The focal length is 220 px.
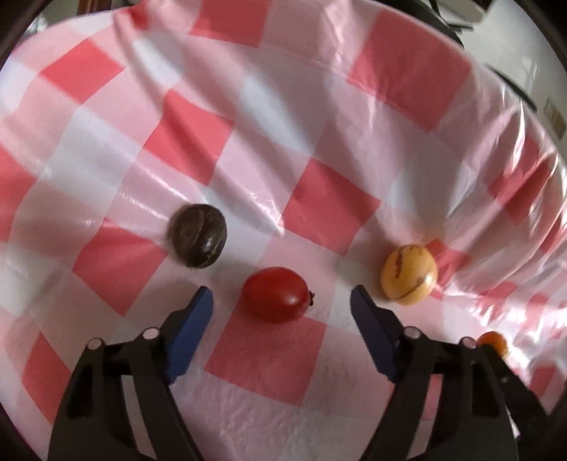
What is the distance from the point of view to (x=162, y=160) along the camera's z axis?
0.125 meters

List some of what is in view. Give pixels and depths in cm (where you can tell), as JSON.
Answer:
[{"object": "dark brown fruit", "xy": [197, 242], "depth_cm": 11.8}, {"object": "red tomato-like fruit", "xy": [275, 295], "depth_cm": 10.9}, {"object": "checked plastic cloth", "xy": [319, 149], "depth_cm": 12.9}, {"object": "yellow streaked fruit", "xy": [408, 278], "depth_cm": 12.5}, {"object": "orange", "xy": [493, 341]}]

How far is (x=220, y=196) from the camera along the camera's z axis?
0.480 ft

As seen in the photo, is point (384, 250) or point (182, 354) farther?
point (384, 250)

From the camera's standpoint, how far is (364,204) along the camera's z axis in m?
0.142

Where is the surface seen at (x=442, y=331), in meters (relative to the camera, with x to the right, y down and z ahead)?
(0.140, 0.086, 0.139)

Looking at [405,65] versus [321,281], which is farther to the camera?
[321,281]

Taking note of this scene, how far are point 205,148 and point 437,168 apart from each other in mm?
151

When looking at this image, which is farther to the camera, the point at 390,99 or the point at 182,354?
the point at 390,99

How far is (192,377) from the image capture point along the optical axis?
0.296 ft

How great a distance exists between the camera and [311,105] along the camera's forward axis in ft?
0.363

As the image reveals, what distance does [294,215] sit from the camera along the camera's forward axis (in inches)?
6.19

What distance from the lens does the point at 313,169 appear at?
0.138 m

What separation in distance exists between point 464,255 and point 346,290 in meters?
0.115

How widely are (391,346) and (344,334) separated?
0.066 metres

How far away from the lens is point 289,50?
0.297 ft

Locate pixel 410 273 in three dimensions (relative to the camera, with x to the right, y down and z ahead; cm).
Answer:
(8.4, 2.7, 12.5)

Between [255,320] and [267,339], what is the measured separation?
1.3 cm
